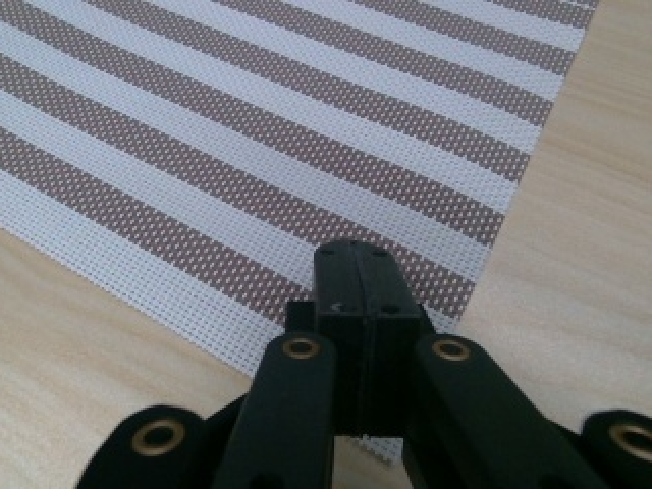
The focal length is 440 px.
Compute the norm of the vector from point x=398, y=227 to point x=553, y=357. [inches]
Between point x=398, y=227 and point x=553, y=357, the distance is 2.0in.
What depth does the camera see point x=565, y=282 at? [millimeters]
Point x=565, y=282 appears at a camera distance of 122mm.
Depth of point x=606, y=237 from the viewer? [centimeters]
The estimated depth of point x=606, y=237 from the camera is 12.7cm.
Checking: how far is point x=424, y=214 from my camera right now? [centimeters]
Measured from the camera, point x=424, y=214 is 12.9cm away.
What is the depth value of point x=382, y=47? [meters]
The z-distance from the camera to point x=382, y=47 is 0.155m.
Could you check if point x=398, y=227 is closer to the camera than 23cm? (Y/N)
Y
